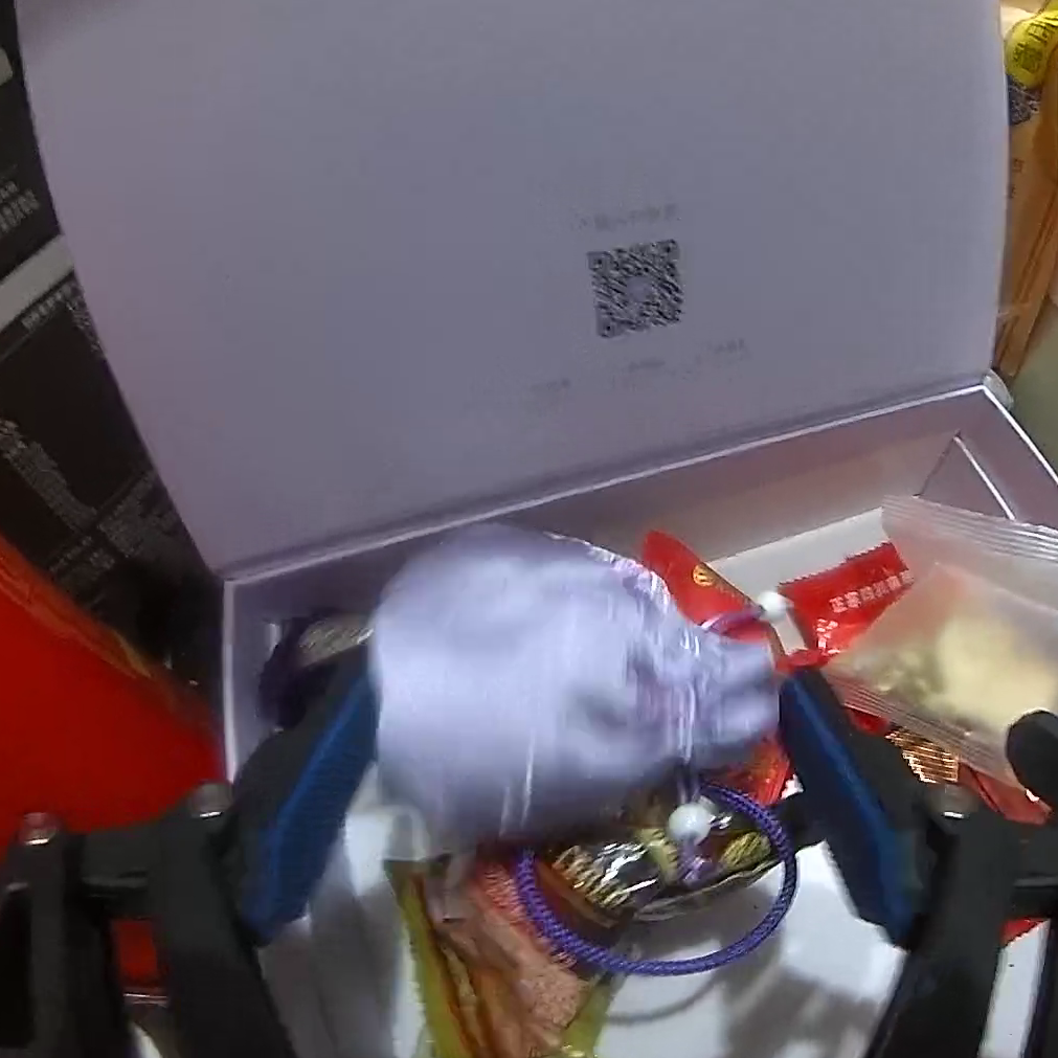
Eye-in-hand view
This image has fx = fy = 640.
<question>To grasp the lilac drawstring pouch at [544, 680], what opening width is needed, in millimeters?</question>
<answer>65 mm.</answer>
